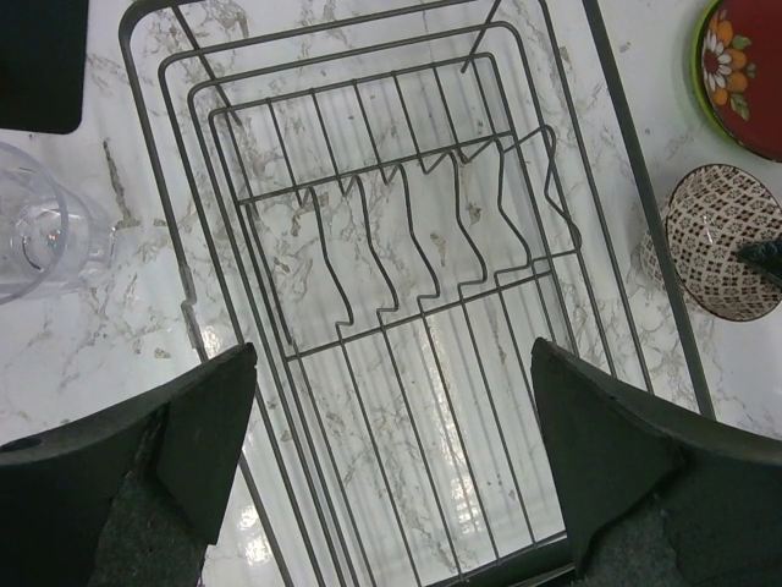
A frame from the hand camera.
(1) Work out how far the gripper fingertips are from the dish rack at (373, 165). In centimetres, please. Reply in plain English.
Solution: Around 23.7 centimetres, I'd say.
